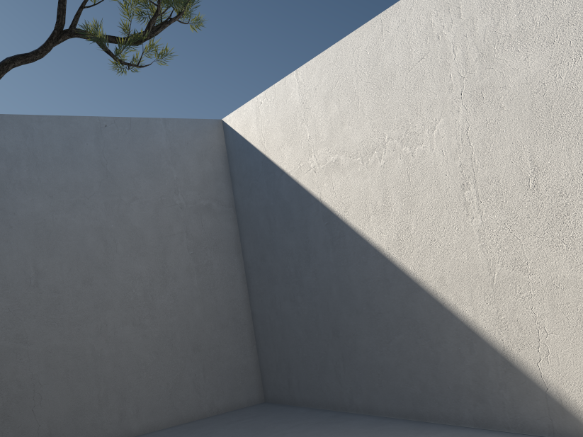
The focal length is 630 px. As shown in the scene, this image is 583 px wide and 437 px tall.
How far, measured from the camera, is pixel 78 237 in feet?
16.9

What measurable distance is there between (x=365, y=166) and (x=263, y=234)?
58.4 inches

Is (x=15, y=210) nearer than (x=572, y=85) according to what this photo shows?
No

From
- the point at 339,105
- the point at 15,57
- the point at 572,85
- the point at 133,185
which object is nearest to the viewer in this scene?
the point at 15,57

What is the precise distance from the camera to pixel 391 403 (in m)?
4.44

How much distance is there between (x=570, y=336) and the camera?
10.9 feet

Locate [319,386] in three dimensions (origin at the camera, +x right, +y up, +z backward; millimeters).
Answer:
(232, -1399, -5136)

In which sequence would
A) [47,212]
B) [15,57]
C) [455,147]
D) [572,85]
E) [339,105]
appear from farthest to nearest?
[47,212], [339,105], [455,147], [572,85], [15,57]

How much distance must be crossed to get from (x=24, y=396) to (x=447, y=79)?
3802 millimetres

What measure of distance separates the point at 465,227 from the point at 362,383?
1.54 m

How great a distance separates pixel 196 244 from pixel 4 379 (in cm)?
200

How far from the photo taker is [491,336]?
3.72 meters

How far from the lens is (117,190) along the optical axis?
542 cm

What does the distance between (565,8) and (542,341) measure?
1.73 metres

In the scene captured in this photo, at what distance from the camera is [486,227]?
3.73 meters

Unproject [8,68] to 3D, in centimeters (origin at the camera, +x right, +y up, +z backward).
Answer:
(-65, 34, -146)

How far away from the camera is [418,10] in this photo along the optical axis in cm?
408

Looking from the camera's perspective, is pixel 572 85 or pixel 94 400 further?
pixel 94 400

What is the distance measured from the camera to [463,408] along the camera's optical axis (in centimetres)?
392

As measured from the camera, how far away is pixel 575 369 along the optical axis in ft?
10.8

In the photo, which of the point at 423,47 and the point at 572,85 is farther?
the point at 423,47

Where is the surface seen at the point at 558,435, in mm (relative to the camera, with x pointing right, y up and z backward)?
(1465, -1191, -3393)

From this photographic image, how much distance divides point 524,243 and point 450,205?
0.56m
